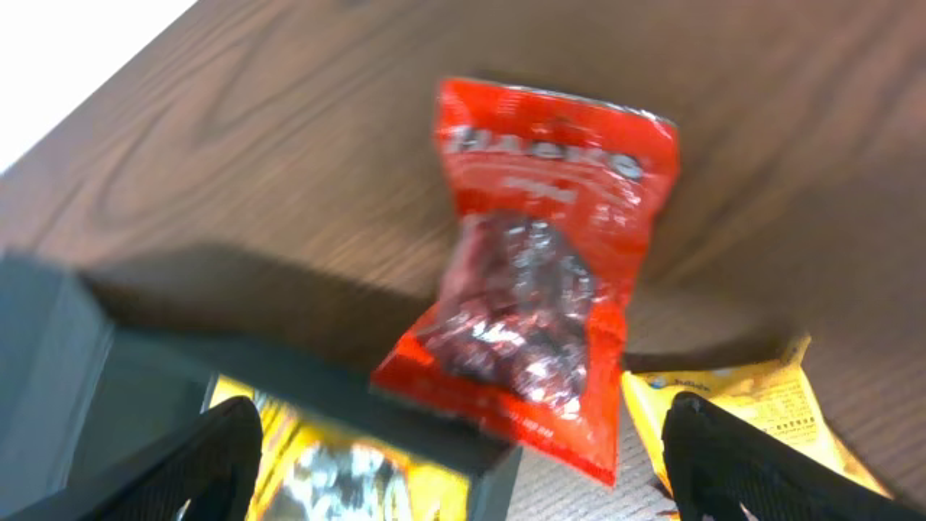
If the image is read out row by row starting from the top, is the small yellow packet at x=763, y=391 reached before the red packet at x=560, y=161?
no
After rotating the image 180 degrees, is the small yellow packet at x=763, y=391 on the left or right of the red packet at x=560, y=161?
left
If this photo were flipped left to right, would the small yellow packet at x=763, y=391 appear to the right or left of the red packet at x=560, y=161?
left
